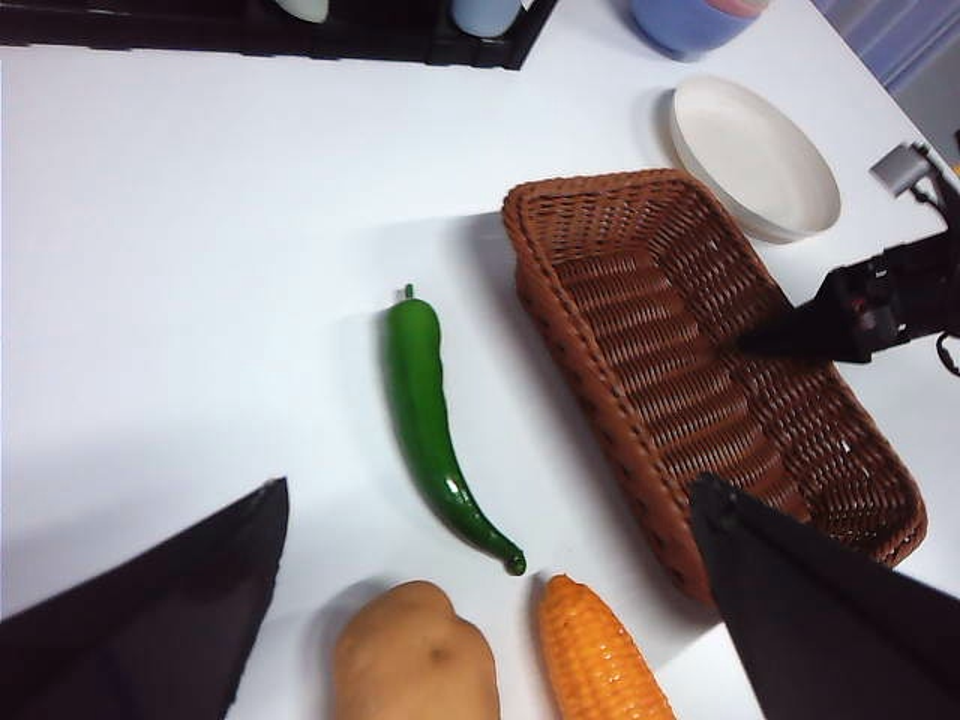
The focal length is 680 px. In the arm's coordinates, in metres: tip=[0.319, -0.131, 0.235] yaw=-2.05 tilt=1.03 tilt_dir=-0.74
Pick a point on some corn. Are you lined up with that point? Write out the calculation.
Corn: at (602, 678)
Spot straight below the gripper: (295, 691)
Offset right in the image ~ 0.126 m
Offset up in the image ~ 0.006 m
Image right, in the arm's axes = (cos(yaw), sin(yaw)) = (cos(-2.05), sin(-2.05)) = (-0.461, -0.887)
Image up, in the arm's axes = (-sin(yaw), cos(yaw)) = (0.887, -0.461)
Move = offset right * image right + offset up * image up = 0.126 * (-0.461, -0.887) + 0.006 * (0.887, -0.461) = (-0.053, -0.115) m
Goal = tip + move = (0.319, -0.131) + (-0.053, -0.115) = (0.266, -0.246) m
Distance to move = sqrt((-0.053)**2 + (-0.115)**2) = 0.127 m
Lined up (within 0.02 m)? 0.127 >= 0.02, so no
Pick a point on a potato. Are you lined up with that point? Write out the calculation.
Potato: at (411, 660)
Spot straight below the gripper: (295, 691)
Offset right in the image ~ 0.033 m
Offset up in the image ~ 0.002 m
Image right, in the arm's axes = (cos(yaw), sin(yaw)) = (cos(-2.05), sin(-2.05)) = (-0.461, -0.887)
Image up, in the arm's axes = (-sin(yaw), cos(yaw)) = (0.887, -0.461)
Move = offset right * image right + offset up * image up = 0.033 * (-0.461, -0.887) + 0.002 * (0.887, -0.461) = (-0.013, -0.030) m
Goal = tip + move = (0.319, -0.131) + (-0.013, -0.030) = (0.306, -0.161) m
Distance to move = sqrt((-0.013)**2 + (-0.030)**2) = 0.033 m
Lined up (within 0.02 m)? 0.033 >= 0.02, so no
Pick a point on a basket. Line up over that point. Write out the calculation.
Basket: at (641, 281)
Spot straight below the gripper: (295, 691)
Offset right in the image ~ 0.194 m
Offset up in the image ~ 0.273 m
Image right, in the arm's axes = (cos(yaw), sin(yaw)) = (cos(-2.05), sin(-2.05)) = (-0.461, -0.887)
Image up, in the arm's axes = (-sin(yaw), cos(yaw)) = (0.887, -0.461)
Move = offset right * image right + offset up * image up = 0.194 * (-0.461, -0.887) + 0.273 * (0.887, -0.461) = (0.153, -0.298) m
Goal = tip + move = (0.319, -0.131) + (0.153, -0.298) = (0.472, -0.429) m
Distance to move = sqrt(0.153**2 + (-0.298)**2) = 0.335 m
Lined up already (within 0.02 m)? 0.335 >= 0.02, so no
